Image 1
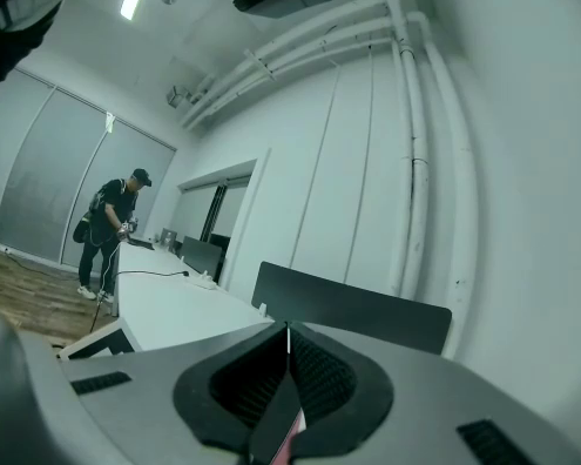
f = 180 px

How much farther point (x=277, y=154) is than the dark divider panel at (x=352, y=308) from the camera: 714 millimetres.
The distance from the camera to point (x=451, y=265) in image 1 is 471 millimetres.
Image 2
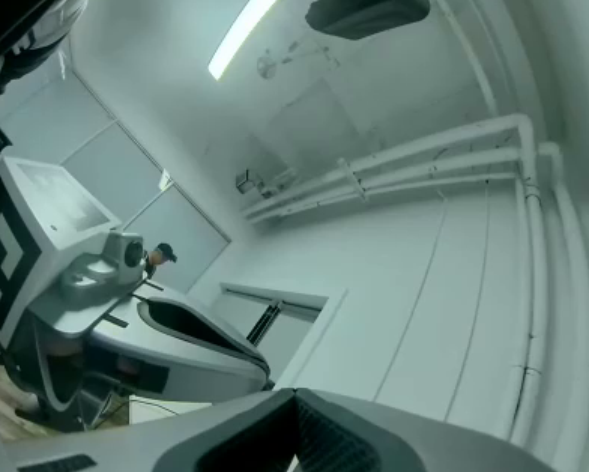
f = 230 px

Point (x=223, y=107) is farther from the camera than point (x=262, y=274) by 769 millimetres.
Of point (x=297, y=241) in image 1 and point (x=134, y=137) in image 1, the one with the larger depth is point (x=134, y=137) in image 1.
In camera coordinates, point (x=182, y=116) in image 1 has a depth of 2543 millimetres.
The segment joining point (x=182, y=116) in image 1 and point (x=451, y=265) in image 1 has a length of 3849 millimetres.
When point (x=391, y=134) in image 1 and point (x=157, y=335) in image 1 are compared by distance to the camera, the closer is point (x=157, y=335) in image 1.
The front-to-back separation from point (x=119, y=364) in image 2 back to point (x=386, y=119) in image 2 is 2067 millimetres.
